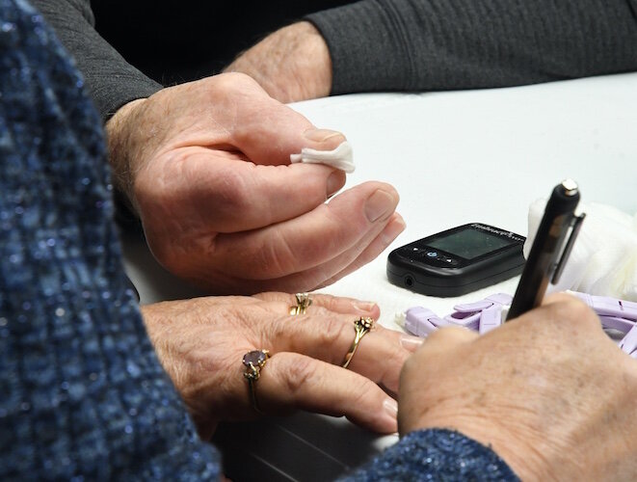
Measure longest side of the gold ring at (254, 372). Answer in cm.

2.8 cm

Measure the pen clip for me, longest side. Answer in cm.

3.1 cm

How far away from the viewer does the pen clip sit, in cm?

51.1 cm

